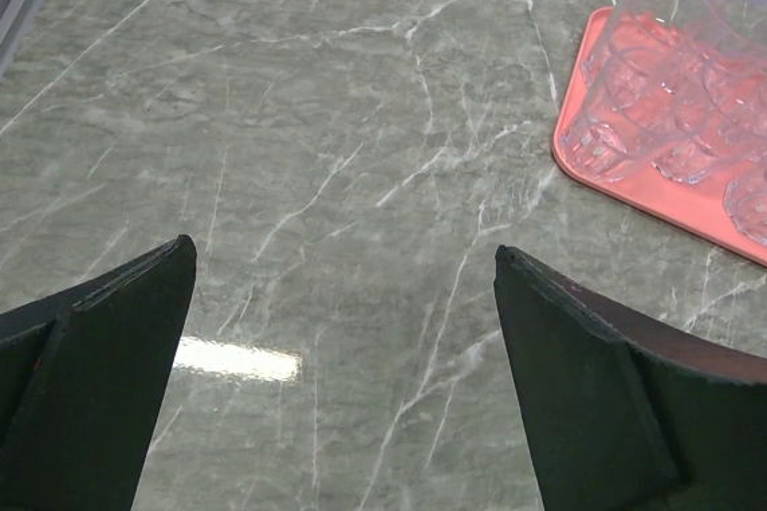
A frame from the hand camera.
(1) Along the gripper's forward direction, how far do the fingertips have left to the salmon-pink rounded-corner tray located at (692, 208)? Roughly is fine. Say it as you would aloud.
Solution: Twenty centimetres.
(2) I need to center on the salmon-pink rounded-corner tray. Shift left or right?
Solution: Right.
